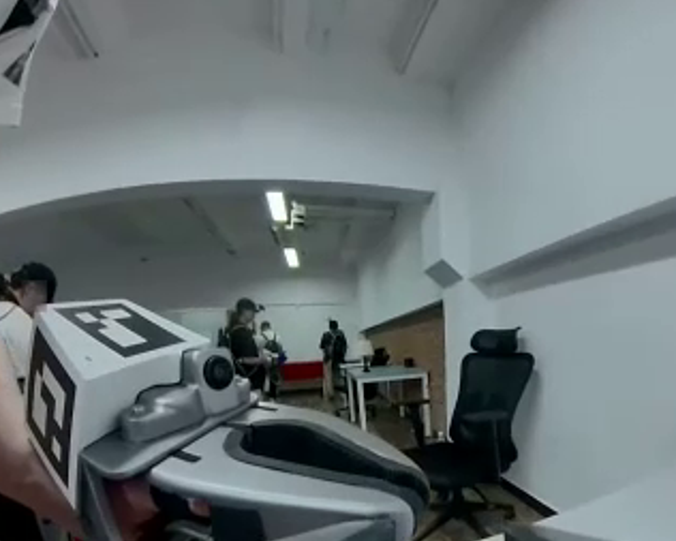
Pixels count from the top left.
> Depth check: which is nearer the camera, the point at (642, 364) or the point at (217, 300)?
The nearer to the camera, of the point at (642, 364) and the point at (217, 300), is the point at (642, 364).
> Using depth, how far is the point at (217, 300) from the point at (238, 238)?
From the point at (217, 300) to the point at (238, 238) it is 3.7 feet.
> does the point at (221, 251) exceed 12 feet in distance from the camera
yep
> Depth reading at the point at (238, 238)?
The camera sees the point at (238, 238) at a depth of 19.4 feet.
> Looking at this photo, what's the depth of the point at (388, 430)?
The z-distance from the camera to the point at (388, 430) is 11.4 feet.
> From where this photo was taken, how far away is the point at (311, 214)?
The depth of the point at (311, 214) is 15.1 feet.
